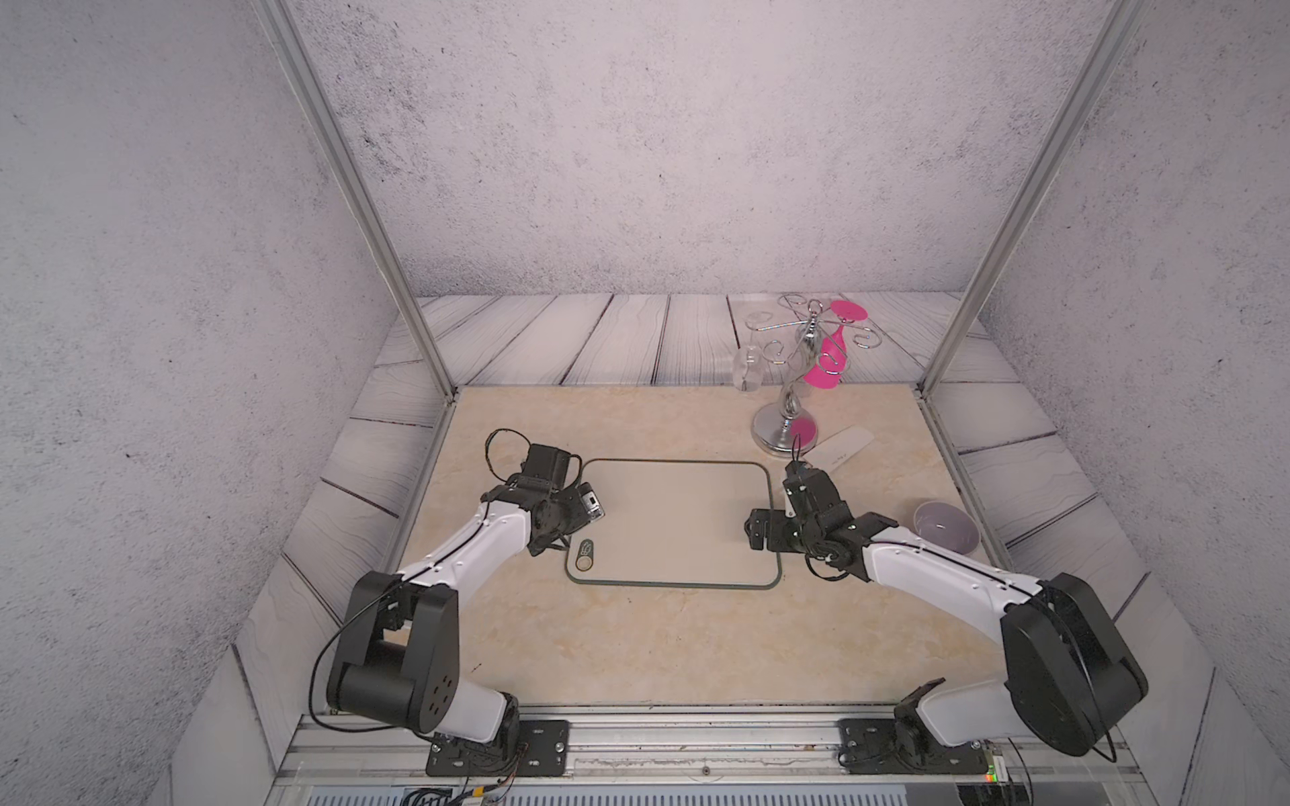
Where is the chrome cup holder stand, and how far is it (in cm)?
(785, 430), 113.1 cm
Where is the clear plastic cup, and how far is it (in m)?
(747, 367), 1.087 m
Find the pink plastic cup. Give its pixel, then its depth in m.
(834, 354), 1.026 m
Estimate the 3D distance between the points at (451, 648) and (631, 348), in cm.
83.4
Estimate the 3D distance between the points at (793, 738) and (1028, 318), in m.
0.843
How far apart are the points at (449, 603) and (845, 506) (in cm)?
51.0
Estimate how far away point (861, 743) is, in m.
0.742
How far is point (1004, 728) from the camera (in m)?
0.522
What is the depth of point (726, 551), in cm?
95.9
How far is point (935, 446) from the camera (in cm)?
113.2
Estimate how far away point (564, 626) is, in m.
0.872
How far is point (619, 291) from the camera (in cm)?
107.8
